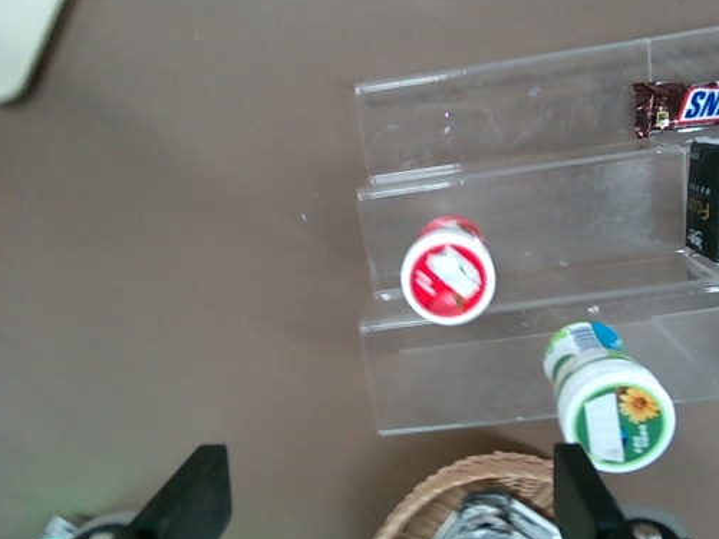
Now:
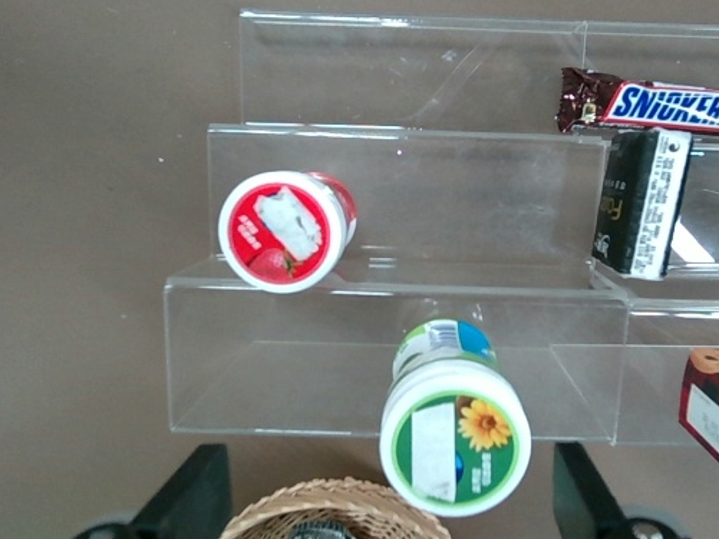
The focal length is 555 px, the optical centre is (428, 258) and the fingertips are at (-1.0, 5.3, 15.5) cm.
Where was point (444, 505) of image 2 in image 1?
[616, 465]
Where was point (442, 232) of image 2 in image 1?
[556, 246]
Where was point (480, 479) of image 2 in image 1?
[640, 443]
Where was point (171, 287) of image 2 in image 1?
[366, 330]
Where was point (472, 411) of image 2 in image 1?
[628, 396]
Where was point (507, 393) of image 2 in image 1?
[651, 379]
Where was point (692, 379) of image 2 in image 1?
out of view
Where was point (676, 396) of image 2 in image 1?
out of view
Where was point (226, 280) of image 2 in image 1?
[408, 319]
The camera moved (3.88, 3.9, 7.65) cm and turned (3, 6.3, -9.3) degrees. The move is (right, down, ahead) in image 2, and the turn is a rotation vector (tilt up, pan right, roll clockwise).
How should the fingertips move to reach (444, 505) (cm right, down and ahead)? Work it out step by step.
Match in image 1: (616, 465)
Lens distortion: small
Corrected for the turn = (616, 465) rotated by (-3, -6.3, 9.3) degrees = (516, 515)
Disparity in x = 516 - 444 = 72 px
Pixels from centre = 516 - 428 = 88 px
Depth = (focal length * move right - pixels from centre * move ahead) / disparity = (555 * 3.88 - 88 * 7.65) / 72 = (2153.4 - 673.2) / 72 = 1480.2 / 72 = 20.6 cm
Right of the camera = (x - centre x) * depth / focal length = (444 - 428) * 20.6 / 555 = 0.6 cm
Down from the camera = (y - centre y) * depth / focal length = (505 - 258) * 20.6 / 555 = 9.2 cm
From the fingertips = (right, down, depth) - fingertips = (0.6, 9.2, 20.6) - (-1.0, 5.3, 15.5) = (1.6, 3.9, 5.1) cm
Between the fingers? no
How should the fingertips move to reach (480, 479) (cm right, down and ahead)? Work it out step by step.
Match in image 1: (640, 443)
Lens distortion: small
Corrected for the turn = (640, 443) rotated by (-3, -6.3, 9.3) degrees = (542, 496)
Disparity in x = 542 - 480 = 62 px
Pixels from centre = 542 - 428 = 114 px
Depth = (focal length * move right - pixels from centre * move ahead) / disparity = (555 * 3.88 - 114 * 7.65) / 62 = (2153.4 - 872.1) / 62 = 1281.3 / 62 = 20.7 cm
Right of the camera = (x - centre x) * depth / focal length = (480 - 428) * 20.7 / 555 = 1.9 cm
Down from the camera = (y - centre y) * depth / focal length = (479 - 258) * 20.7 / 555 = 8.2 cm
From the fingertips = (right, down, depth) - fingertips = (1.9, 8.2, 20.7) - (-1.0, 5.3, 15.5) = (2.9, 2.9, 5.2) cm
Between the fingers? no
